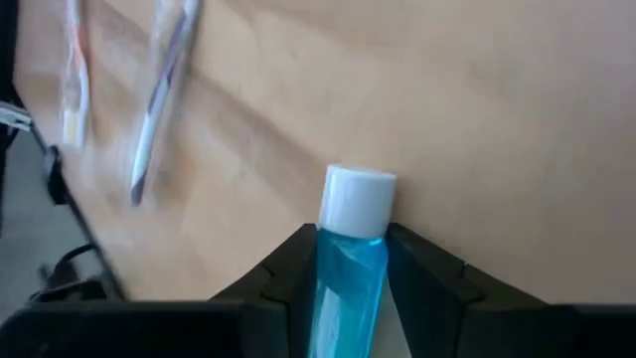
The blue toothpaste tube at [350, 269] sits 100 millimeters from the camera.
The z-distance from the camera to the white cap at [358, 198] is 101 millimeters.
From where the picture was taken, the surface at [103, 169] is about 265 millimeters away.
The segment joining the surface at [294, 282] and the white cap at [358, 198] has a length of 43 millimeters.
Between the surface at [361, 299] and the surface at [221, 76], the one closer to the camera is the surface at [361, 299].
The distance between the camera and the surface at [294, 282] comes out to 65 millimeters.
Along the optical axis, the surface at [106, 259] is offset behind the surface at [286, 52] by 127 millimeters.
